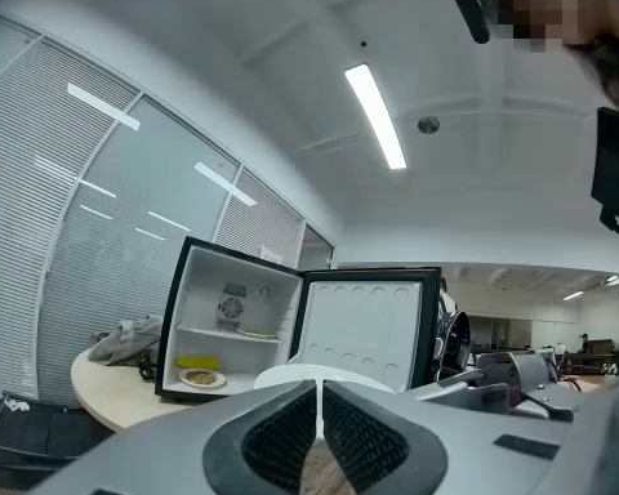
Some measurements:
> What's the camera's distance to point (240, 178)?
188 cm
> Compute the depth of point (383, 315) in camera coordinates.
42 cm
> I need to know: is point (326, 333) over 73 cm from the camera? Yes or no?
no
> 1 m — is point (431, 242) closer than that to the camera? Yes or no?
no
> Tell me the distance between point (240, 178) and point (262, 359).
172 cm
